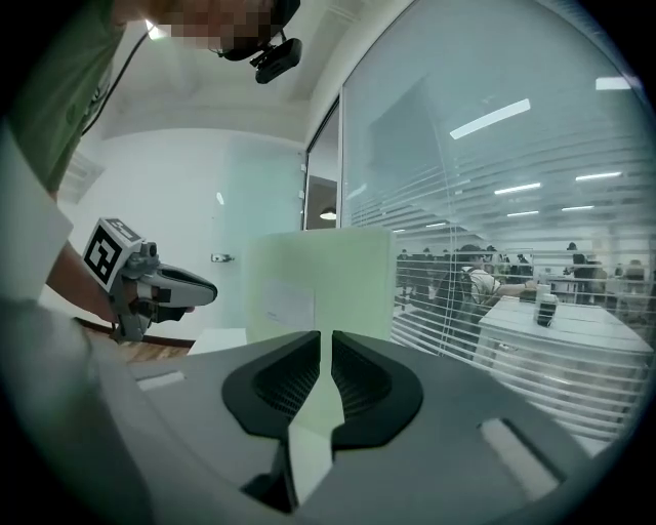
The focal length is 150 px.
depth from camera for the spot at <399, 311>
Roughly 447mm from the viewpoint.

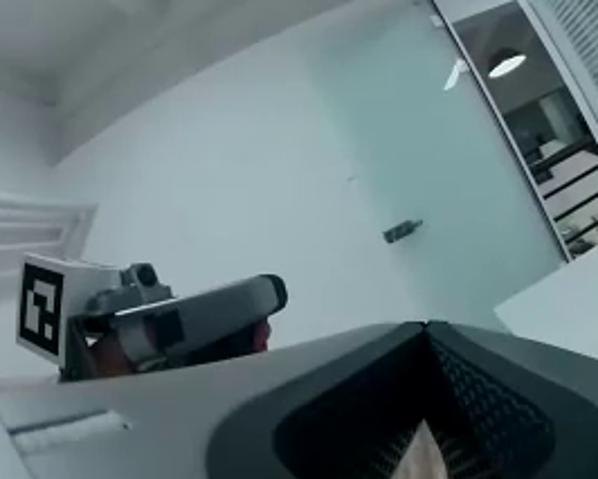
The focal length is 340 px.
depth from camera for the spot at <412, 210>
Roughly 1754mm from the viewpoint.

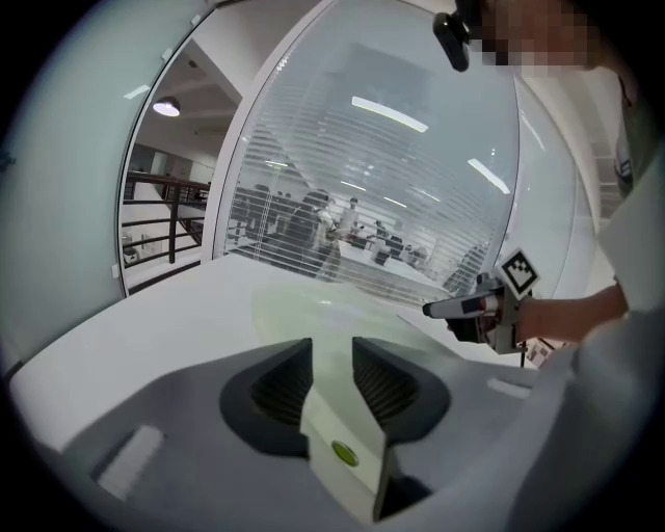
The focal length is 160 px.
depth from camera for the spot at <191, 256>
Roughly 1496mm from the viewpoint.

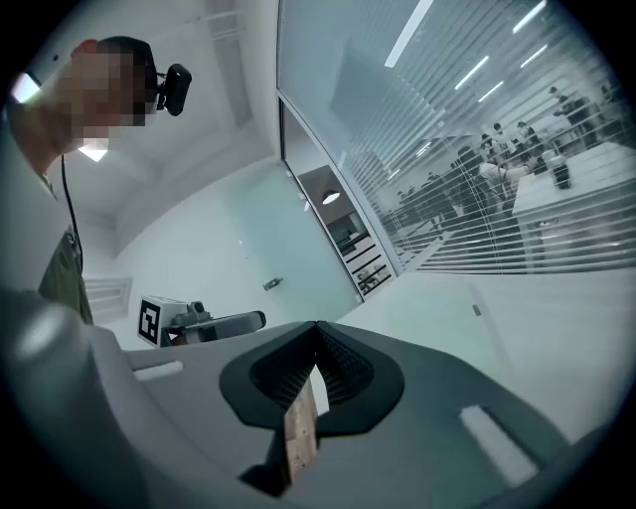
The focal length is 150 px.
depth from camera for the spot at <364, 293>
Roughly 1925mm from the viewpoint.

